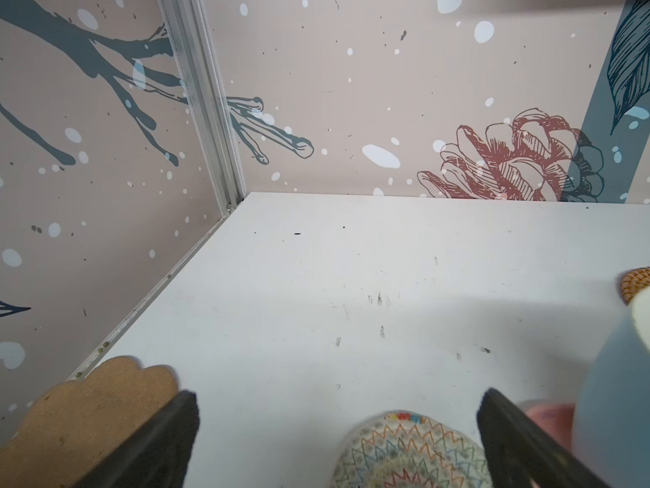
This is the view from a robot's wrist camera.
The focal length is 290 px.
1. How far away does point x=522, y=303 sit from the point where this was shot?
263 mm
2. How far from the camera would you say point x=625, y=36 is?
333 mm
3. Checking: how far is point x=394, y=116 from my camera right now?
433 mm
